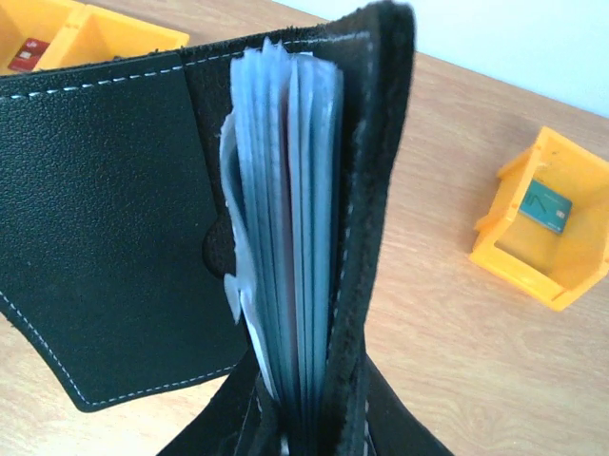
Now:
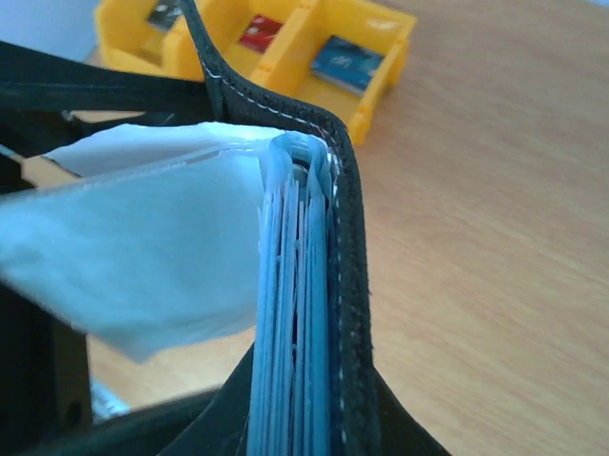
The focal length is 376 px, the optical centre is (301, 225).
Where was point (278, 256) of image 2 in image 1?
moved
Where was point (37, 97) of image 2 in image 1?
moved
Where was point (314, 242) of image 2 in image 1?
moved
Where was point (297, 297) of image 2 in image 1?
moved
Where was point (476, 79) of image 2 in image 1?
hidden
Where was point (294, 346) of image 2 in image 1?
moved
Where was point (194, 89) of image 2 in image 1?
moved
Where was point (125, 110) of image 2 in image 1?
moved
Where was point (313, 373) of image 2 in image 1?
moved
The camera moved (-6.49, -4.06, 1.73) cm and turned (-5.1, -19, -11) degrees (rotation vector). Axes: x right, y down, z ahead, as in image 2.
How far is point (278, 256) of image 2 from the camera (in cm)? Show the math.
Match in image 1: it moved, so can't triangulate
Estimated depth ≈ 7.5 cm
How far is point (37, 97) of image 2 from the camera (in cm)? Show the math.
Match in image 1: it moved, so can't triangulate
Estimated depth ≈ 10.9 cm
